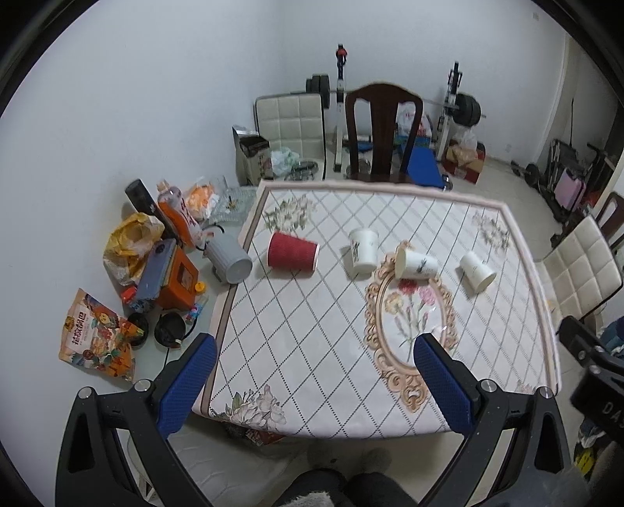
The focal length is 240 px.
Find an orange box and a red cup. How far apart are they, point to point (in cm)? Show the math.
Orange box: pixel (178, 279), depth ≈ 48.4 cm
Red cup: pixel (291, 256), depth ≈ 52.7 cm
Offset across the image ≈ 26.8 cm
Depth offset = 52.7 - 48.4 = 4.3 cm
Straight-line distance = √(offset across the image² + depth offset²) = √(26.8² + 4.3²) = 27.1 cm
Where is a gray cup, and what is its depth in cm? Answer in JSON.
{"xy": [230, 259], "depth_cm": 51.4}
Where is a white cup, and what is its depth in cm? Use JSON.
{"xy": [364, 250], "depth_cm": 52.9}
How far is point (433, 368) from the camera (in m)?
0.092
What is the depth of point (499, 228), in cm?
61.6
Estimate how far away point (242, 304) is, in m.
0.536
